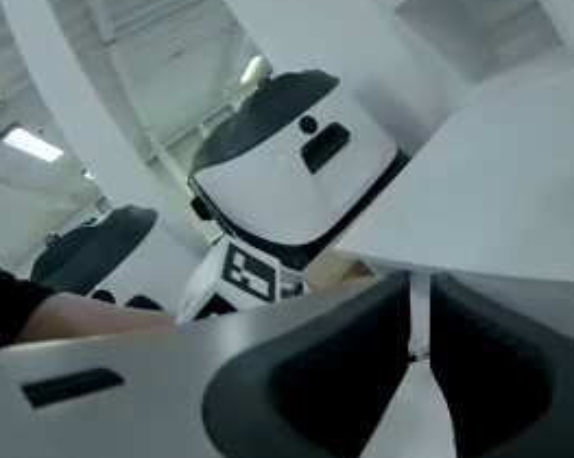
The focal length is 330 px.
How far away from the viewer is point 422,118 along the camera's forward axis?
103.7 centimetres

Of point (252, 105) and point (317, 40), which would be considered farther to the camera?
point (317, 40)

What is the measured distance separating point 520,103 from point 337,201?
0.592 meters

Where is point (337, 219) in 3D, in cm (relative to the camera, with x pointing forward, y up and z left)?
(92.3, 2.4, -13.3)

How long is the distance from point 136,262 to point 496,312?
962 mm

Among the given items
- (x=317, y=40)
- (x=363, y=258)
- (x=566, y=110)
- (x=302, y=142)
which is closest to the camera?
(x=566, y=110)

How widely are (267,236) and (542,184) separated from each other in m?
0.790

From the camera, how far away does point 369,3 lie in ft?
2.739

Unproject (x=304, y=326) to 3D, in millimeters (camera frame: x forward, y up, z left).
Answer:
(86, -24, -4)

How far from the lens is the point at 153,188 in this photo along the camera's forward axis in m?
1.543

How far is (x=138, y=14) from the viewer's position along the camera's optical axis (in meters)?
2.436

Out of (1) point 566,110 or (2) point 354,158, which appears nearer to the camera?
(1) point 566,110

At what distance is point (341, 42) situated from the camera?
1.072 metres

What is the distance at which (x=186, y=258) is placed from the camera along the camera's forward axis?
99.3 cm

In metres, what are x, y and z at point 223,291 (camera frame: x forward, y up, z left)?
(0.273, -0.047, 0.048)

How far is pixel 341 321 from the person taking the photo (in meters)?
0.090

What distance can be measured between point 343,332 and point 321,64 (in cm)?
136.4

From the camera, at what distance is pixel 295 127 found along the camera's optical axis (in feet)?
2.959

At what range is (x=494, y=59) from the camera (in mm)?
588

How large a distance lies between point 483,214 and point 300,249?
680 millimetres

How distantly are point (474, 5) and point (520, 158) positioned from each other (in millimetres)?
529

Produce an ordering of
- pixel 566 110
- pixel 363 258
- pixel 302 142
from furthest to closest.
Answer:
pixel 302 142 > pixel 363 258 > pixel 566 110

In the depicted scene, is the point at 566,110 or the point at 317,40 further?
the point at 317,40
